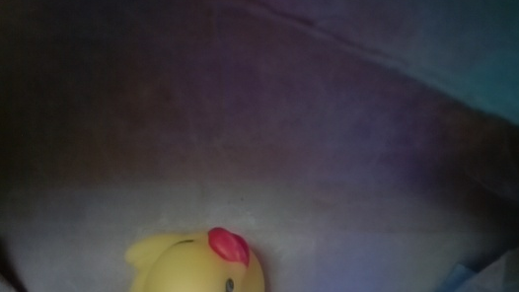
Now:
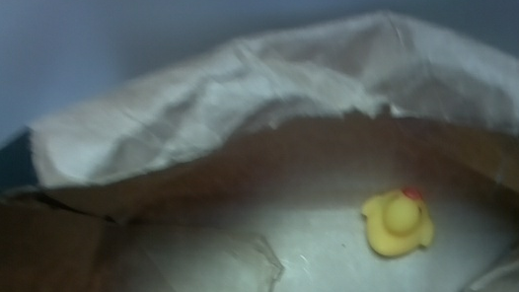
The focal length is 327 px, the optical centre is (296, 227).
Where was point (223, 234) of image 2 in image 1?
out of view
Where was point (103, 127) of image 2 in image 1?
out of view
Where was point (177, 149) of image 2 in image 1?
moved
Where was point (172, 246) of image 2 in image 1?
out of view
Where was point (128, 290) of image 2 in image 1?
out of view
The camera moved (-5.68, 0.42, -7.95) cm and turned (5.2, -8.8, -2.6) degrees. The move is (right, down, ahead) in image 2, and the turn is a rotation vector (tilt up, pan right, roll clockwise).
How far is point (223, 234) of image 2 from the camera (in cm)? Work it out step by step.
Match in image 1: out of view, so can't triangulate
Depth by eye ≈ 17.8 cm
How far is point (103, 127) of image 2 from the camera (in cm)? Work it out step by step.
Match in image 1: out of view, so can't triangulate
Depth by eye ≈ 8.0 cm
